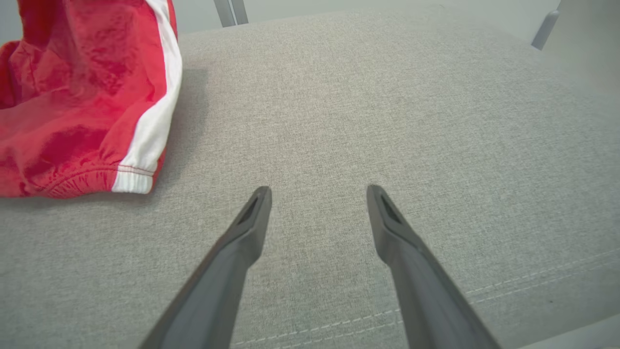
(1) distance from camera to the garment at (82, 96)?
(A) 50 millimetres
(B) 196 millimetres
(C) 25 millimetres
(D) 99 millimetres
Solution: (B)
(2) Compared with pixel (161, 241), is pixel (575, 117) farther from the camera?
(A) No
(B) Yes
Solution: (B)
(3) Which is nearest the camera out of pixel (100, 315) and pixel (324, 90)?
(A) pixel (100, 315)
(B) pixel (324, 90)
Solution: (A)
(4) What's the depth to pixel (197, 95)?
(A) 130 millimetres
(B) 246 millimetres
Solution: (B)
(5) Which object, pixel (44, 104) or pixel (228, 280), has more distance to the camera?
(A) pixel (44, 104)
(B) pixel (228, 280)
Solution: (A)
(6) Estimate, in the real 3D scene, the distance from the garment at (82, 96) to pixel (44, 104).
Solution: 32 millimetres
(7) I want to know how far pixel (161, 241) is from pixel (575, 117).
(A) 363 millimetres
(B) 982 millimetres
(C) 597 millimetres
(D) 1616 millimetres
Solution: (A)
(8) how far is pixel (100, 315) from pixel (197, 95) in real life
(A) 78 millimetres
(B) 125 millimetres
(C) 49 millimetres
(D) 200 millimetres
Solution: (D)
